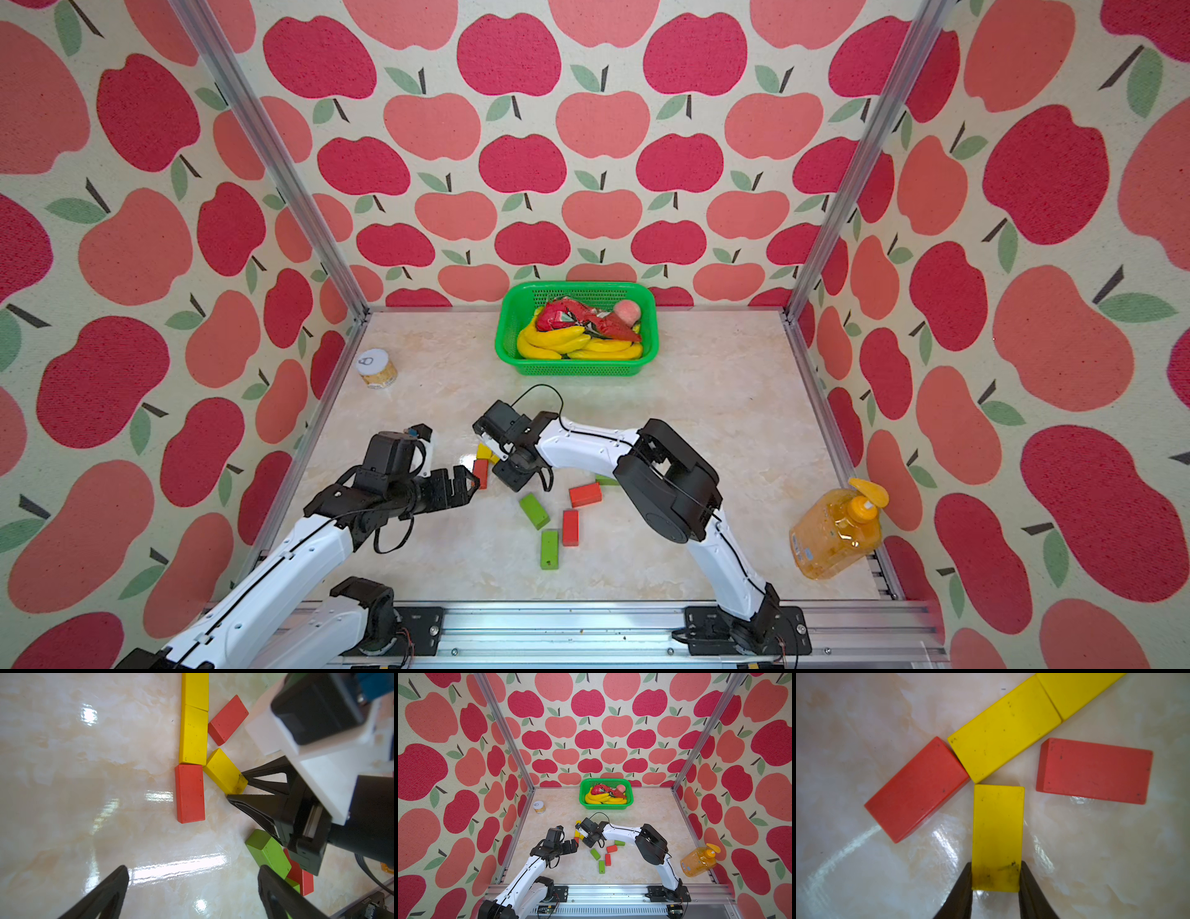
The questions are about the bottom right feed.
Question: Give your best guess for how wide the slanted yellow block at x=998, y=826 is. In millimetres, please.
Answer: It measures about 30 millimetres.

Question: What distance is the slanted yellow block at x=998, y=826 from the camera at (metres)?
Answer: Approximately 0.083 metres.

